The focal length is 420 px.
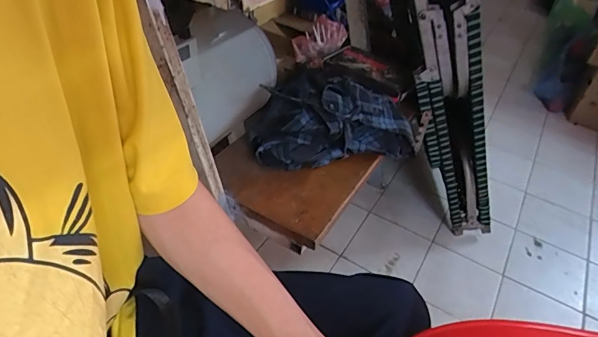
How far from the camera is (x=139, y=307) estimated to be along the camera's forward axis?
44.8cm

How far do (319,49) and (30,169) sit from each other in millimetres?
1497

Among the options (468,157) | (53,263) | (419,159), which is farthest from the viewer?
(419,159)

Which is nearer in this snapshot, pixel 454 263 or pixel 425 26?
pixel 425 26

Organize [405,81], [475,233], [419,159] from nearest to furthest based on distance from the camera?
[405,81], [475,233], [419,159]

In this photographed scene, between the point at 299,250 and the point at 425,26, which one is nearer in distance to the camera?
the point at 299,250

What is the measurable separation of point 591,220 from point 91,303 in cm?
155.9

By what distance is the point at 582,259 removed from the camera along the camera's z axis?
4.071 feet

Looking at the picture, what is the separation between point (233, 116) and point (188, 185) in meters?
0.958

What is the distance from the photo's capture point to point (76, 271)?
0.927 feet

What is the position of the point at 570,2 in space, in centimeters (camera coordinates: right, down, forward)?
(125.6, -76.7, 192.5)

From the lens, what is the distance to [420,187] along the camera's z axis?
1546 millimetres

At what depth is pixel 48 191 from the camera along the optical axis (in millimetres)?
258

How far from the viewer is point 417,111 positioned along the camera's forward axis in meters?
0.992

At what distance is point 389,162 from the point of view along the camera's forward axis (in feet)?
4.658

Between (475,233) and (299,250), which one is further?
(475,233)

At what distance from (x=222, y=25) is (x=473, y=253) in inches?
40.03

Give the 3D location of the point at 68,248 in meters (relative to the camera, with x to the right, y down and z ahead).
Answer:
(-0.154, 0.053, 0.276)

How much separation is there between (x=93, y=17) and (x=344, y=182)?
1.917ft

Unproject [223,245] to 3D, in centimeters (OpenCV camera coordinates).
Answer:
(-6.6, 6.8, 36.8)

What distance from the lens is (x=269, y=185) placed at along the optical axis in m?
0.788

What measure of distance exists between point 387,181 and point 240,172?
0.746 metres

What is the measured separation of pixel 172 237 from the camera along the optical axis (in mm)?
363
